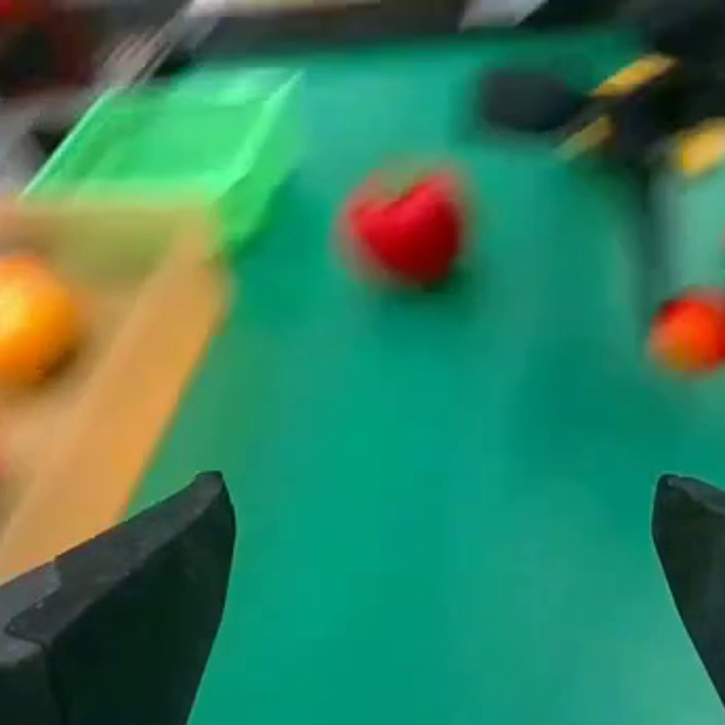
Which way, left or right, would the red apple-like fruit located at 406,228 travel in the picture if someone kicked it straight away from the orange fruit located at 5,316?
Answer:
right
Nudge the red apple-like fruit located at 406,228 a little leftward in the picture: are the orange fruit located at 5,316 and the red apple-like fruit located at 406,228 then further apart or closer together?
Answer:
closer together
